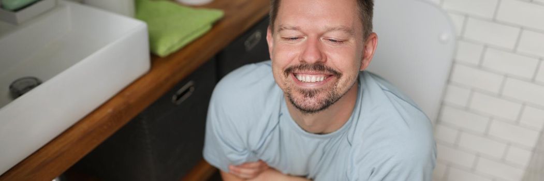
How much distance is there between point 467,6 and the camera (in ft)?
5.14

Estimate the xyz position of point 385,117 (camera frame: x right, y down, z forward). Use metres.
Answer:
(0.27, 0.07, 1.35)

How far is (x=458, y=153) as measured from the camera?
195cm

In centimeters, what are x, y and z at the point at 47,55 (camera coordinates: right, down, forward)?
(-61, -9, 152)

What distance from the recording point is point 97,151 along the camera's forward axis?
185cm

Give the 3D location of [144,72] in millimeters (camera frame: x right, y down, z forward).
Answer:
(-354, -49, 1560)

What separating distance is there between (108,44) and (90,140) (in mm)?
241

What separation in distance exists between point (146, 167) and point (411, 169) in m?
0.88

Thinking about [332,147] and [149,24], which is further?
[149,24]

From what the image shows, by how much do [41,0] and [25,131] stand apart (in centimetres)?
39

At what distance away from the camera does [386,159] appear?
132 cm

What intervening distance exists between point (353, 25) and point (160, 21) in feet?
2.31

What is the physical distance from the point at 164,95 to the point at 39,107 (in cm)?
46

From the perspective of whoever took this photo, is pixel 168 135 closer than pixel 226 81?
No

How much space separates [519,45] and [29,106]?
1280 mm

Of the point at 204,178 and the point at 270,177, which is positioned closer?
the point at 270,177

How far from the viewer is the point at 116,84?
1.47 metres

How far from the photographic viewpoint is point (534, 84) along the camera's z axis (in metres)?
1.64

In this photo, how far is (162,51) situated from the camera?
5.26 feet

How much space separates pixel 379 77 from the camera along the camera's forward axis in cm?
147

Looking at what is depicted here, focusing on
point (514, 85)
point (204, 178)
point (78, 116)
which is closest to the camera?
point (78, 116)

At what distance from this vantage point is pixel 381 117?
136cm

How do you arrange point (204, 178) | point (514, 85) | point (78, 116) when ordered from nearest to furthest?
point (78, 116) → point (514, 85) → point (204, 178)
